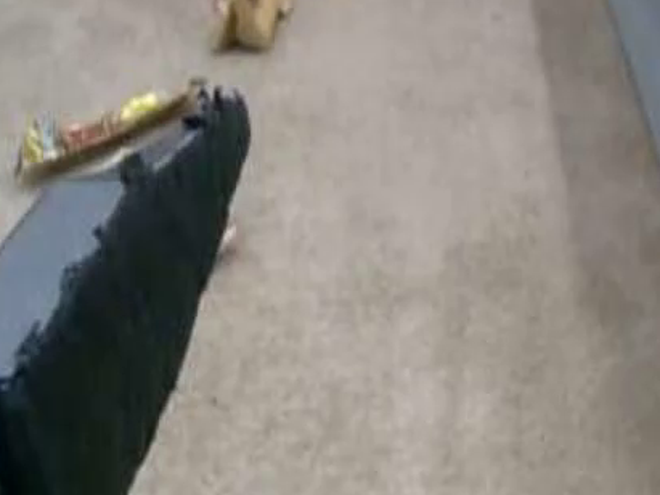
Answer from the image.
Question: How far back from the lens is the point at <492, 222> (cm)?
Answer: around 79.6 cm

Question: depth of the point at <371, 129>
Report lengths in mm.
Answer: around 927 mm

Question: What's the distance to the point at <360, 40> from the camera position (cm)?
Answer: around 108.1 cm

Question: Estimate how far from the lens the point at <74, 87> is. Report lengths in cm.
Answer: around 100.9 cm

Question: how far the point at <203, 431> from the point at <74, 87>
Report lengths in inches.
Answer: around 19.2 in

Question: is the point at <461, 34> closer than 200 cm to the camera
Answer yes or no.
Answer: yes

